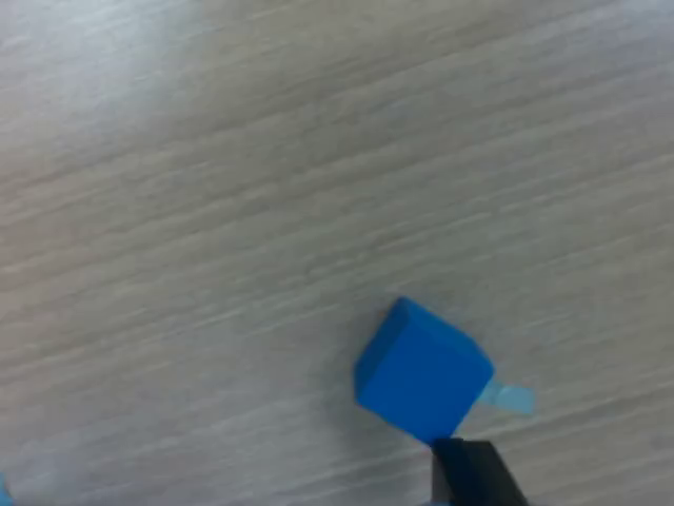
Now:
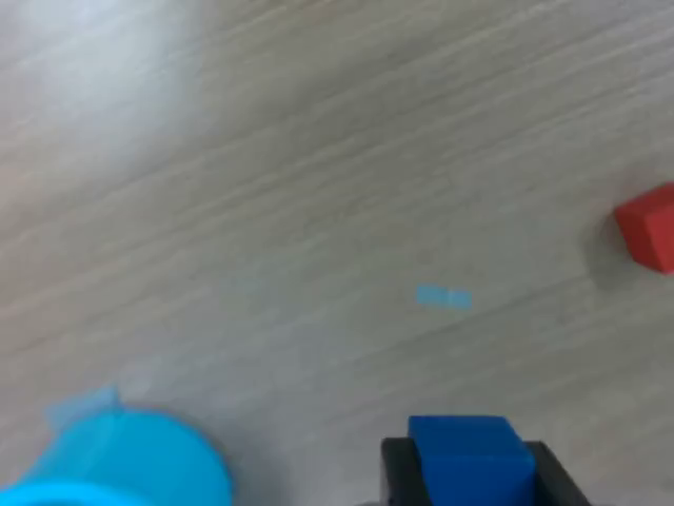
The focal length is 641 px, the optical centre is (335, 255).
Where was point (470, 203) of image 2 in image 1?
[549, 261]
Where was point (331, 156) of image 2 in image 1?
[356, 171]
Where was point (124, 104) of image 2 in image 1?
[62, 63]
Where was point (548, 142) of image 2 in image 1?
[672, 185]
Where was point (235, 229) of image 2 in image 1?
[206, 261]
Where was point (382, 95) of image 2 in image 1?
[442, 90]
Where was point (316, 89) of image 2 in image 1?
[346, 70]
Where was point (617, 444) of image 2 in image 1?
out of view
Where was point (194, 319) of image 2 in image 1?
[132, 386]
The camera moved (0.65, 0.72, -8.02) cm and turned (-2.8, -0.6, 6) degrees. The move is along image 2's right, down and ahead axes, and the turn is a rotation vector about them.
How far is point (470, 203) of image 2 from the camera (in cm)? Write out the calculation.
Same point in image 1: (549, 261)
Lens distortion: small
Corrected for the turn = (549, 261) rotated by (2.8, 0.6, -6) degrees = (555, 207)
Shift in x = 555 − 470 = 85 px
Pixels from centre = 555 − 335 = 220 px
Depth = (focal length × move right − pixels from centre × move ahead) ÷ shift = (641 × 0.65 − 220 × (-8.02)) ÷ 85 = (416.65 − (-1764.4)) ÷ 85 = 2181.05 ÷ 85 = 25.7 cm
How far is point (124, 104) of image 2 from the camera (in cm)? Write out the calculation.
Same point in image 1: (62, 63)
Lens distortion: small
Corrected for the turn = (62, 63) rotated by (2.8, 0.6, -6) degrees = (46, 59)
Shift in x = 46 − 124 = -78 px
Pixels from centre = 46 − 335 = -289 px
Depth = (focal length × move right − pixels from centre × move ahead) ÷ shift = (641 × 0.65 − (-289) × (-8.02)) ÷ (-78) = (416.65 − 2317.78) ÷ (-78) = -1901.13 ÷ (-78) = 24.4 cm
